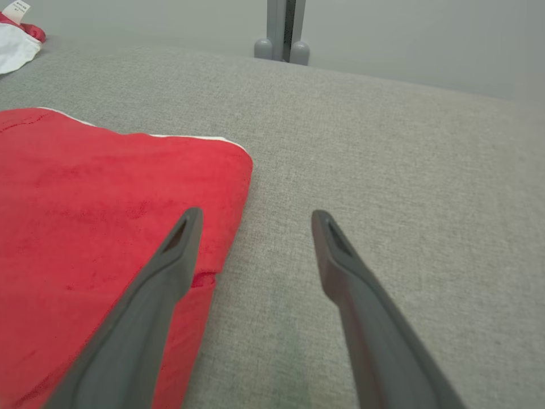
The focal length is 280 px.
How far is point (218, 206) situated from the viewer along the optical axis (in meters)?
0.159

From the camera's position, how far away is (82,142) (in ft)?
0.525

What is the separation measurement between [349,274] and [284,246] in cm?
10.1

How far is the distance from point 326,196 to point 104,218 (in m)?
0.141

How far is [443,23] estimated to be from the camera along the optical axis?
1.551ft

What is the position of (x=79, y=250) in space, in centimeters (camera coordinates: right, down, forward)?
(-9.4, 2.2, 12.9)

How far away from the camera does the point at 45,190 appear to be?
14.0cm

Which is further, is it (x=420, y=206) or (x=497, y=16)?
(x=497, y=16)

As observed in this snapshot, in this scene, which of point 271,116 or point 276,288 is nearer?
point 276,288

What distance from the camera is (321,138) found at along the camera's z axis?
0.771 ft

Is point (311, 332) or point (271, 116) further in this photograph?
point (271, 116)

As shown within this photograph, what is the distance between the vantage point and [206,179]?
167mm

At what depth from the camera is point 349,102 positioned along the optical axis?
27.3 centimetres

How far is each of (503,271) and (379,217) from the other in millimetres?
82

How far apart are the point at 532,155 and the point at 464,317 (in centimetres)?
18.2

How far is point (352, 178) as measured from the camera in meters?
0.211

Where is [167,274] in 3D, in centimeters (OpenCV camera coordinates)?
(-2.9, 2.0, 7.6)

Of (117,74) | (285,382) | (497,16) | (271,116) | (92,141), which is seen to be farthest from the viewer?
(497,16)

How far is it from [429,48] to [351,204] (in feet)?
1.588

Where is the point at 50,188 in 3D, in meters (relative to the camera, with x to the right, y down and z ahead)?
(-0.119, -0.008, 0.140)

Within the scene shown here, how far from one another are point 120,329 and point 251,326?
101 millimetres

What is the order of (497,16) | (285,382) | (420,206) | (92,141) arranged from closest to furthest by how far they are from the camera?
1. (285,382)
2. (92,141)
3. (420,206)
4. (497,16)

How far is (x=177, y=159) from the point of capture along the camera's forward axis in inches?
6.68
